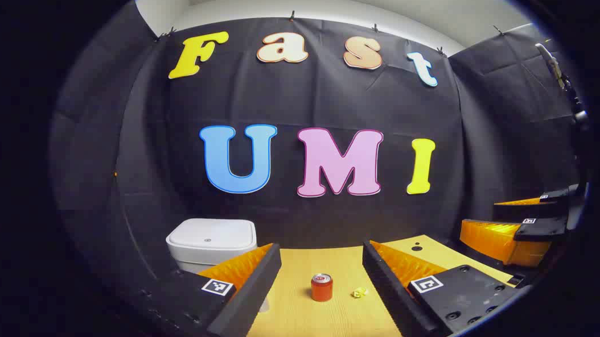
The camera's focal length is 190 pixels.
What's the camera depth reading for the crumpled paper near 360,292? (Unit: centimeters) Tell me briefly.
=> It's 45.3 cm away.
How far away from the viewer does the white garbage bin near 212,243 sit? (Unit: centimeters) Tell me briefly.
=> The camera is 33.8 cm from the white garbage bin near 212,243.
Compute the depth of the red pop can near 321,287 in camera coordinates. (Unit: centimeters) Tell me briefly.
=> It's roughly 42.9 cm from the lens.
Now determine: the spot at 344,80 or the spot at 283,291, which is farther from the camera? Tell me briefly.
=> the spot at 344,80
